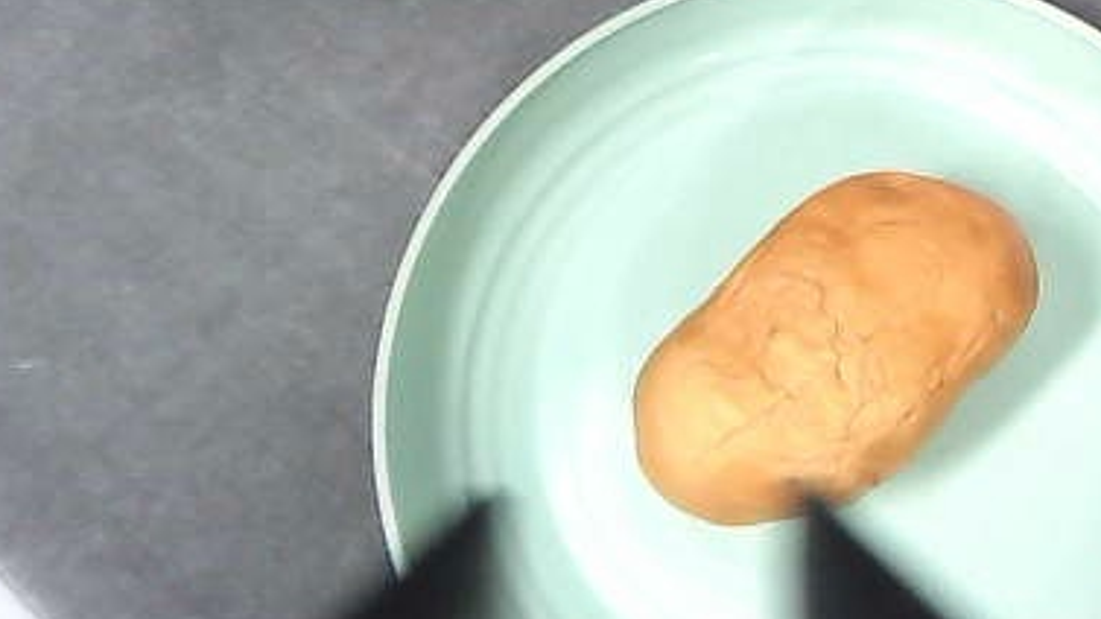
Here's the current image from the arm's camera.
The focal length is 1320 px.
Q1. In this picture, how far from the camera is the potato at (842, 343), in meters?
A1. Roughly 0.253 meters

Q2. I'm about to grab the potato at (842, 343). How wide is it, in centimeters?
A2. Roughly 5.1 centimeters

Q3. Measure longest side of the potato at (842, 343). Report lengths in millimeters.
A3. Roughly 88 millimeters

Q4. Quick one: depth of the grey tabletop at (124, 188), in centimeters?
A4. Roughly 36.6 centimeters

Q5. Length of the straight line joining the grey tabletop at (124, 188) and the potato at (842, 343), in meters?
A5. Roughly 0.216 meters

